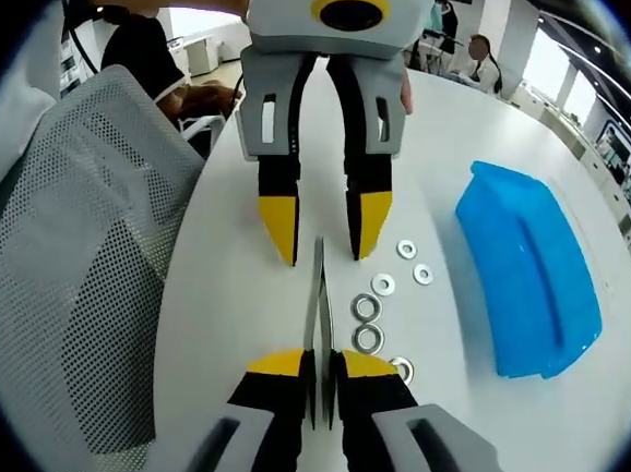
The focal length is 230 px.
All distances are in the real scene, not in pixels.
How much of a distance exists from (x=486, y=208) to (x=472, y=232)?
0.028 m

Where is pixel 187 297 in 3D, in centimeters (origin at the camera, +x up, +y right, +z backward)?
(-4.0, -8.7, -13.5)

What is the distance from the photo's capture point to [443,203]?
0.189m

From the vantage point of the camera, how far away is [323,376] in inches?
4.44

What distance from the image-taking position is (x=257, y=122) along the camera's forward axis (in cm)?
10.5

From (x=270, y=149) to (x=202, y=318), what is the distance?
0.356 feet

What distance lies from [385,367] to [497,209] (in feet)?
0.429

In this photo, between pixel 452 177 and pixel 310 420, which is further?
pixel 452 177

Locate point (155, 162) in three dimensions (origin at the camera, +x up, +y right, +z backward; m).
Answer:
(0.070, -0.149, -0.170)

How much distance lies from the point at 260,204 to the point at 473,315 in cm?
16.0

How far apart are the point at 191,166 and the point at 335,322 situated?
8.04 inches

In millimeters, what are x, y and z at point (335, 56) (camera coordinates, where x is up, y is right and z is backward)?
(98, 10, -97)

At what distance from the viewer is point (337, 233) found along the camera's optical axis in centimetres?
16.6

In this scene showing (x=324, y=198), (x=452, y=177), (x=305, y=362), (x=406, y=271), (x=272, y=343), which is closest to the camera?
(x=305, y=362)

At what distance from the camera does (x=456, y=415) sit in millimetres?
90

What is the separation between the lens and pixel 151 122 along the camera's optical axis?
0.508 feet

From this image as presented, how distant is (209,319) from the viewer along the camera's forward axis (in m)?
0.127

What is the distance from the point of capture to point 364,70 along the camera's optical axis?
98mm

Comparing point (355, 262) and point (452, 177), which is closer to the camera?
point (355, 262)

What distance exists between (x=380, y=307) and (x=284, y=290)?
61 mm

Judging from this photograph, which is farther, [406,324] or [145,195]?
[145,195]

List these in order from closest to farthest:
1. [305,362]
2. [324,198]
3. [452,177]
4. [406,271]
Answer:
[305,362] < [406,271] < [324,198] < [452,177]

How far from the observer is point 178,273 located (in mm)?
144
